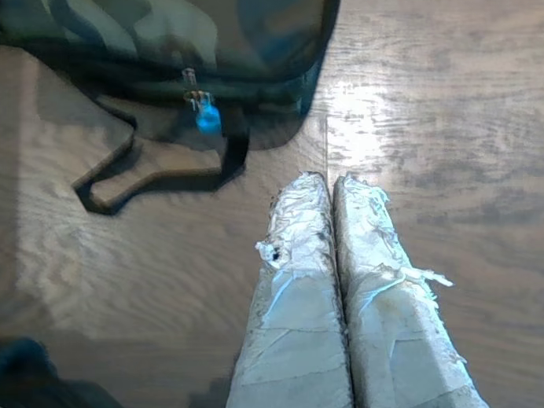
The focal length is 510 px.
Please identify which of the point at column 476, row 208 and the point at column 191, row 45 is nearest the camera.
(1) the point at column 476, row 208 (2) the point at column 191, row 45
2

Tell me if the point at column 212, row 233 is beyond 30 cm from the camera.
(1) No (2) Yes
2

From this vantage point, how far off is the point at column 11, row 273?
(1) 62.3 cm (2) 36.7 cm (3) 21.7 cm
1

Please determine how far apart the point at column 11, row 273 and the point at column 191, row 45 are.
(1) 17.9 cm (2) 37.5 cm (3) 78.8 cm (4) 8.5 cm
2

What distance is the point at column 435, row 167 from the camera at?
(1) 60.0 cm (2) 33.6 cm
1

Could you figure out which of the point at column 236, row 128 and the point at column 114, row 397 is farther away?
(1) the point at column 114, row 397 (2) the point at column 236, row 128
1

